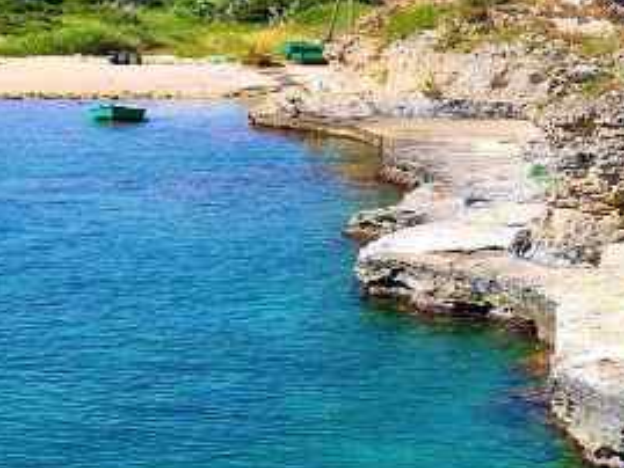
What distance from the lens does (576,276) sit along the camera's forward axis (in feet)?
78.7

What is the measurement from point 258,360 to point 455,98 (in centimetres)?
2821

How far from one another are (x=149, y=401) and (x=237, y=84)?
46.2 meters

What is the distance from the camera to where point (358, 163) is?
4478cm

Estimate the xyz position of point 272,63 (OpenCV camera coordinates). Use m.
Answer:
(-1.82, -8.07, 73.64)

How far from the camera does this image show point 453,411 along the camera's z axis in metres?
20.4

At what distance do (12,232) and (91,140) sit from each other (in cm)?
1745

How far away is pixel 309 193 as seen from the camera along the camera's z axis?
38.6m

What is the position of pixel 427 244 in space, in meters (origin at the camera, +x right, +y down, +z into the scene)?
(2.05, 0.18, 27.07)

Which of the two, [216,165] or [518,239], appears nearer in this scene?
[518,239]

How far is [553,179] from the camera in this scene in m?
25.6

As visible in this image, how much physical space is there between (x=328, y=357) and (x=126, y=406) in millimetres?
3512

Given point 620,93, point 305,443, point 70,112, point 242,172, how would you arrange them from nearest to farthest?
1. point 305,443
2. point 620,93
3. point 242,172
4. point 70,112

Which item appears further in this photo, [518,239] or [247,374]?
[518,239]

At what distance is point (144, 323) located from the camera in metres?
25.1

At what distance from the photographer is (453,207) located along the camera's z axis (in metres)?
31.3

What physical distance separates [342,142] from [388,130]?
1994mm

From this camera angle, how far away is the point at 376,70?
55642 mm

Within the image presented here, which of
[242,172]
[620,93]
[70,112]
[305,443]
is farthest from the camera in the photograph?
[70,112]

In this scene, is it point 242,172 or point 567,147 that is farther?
point 242,172

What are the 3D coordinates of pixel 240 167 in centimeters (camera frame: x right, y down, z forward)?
(-198, -184, 4350)

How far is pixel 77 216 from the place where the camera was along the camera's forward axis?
116ft

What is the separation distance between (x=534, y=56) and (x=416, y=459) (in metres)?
30.3
